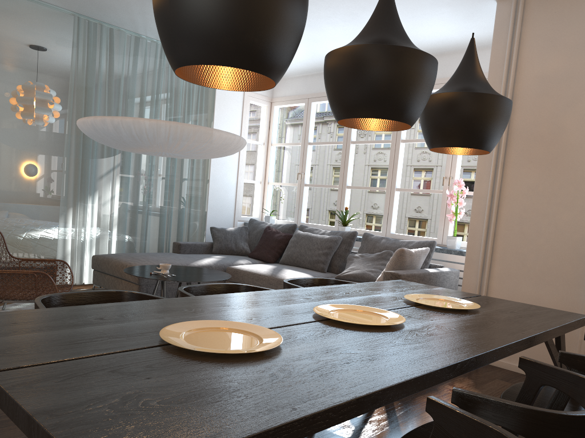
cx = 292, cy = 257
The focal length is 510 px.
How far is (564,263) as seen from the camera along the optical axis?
11.7 ft

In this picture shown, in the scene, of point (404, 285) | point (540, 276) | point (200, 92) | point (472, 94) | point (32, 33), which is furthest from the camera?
point (200, 92)

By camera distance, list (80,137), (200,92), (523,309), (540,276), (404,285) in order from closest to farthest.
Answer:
(523,309) → (404,285) → (540,276) → (80,137) → (200,92)

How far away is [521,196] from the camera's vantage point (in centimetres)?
375

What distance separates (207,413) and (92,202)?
487 centimetres

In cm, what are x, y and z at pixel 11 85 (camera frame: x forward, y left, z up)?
(465, 258, 158)

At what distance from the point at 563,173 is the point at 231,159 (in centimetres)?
412

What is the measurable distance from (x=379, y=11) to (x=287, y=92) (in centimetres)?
513

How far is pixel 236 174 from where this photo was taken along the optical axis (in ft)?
21.9

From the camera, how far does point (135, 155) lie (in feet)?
18.4

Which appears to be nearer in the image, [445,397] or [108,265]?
[445,397]

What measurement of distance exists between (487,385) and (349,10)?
3219 mm

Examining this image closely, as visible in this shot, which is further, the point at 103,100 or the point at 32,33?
the point at 103,100

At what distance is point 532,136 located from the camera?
12.1 ft

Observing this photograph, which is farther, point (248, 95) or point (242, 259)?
point (248, 95)

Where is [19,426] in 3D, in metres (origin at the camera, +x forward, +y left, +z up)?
(0.93, 0.50, -0.31)

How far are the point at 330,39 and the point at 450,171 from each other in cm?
181

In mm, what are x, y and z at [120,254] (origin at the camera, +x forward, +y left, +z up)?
(5206, 1775, 24)

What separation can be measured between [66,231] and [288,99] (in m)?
3.29

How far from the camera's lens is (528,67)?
3.71 m

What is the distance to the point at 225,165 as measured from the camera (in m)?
6.53

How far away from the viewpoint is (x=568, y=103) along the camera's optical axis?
3.52 metres

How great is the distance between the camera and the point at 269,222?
21.8 ft
